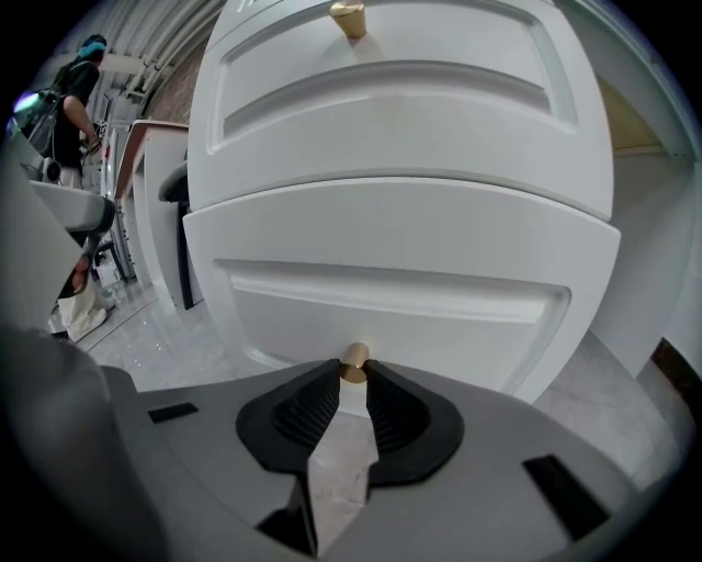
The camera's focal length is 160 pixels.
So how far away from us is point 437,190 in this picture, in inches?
Looks like 3.1 inches.
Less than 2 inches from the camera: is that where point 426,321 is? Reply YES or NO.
NO
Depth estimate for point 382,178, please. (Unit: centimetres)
It's about 8.4 centimetres away.
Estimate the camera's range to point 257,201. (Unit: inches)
Depth: 4.3 inches.
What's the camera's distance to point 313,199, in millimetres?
It's 98 millimetres away.
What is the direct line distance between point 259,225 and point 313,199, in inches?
Just about 2.0 inches.
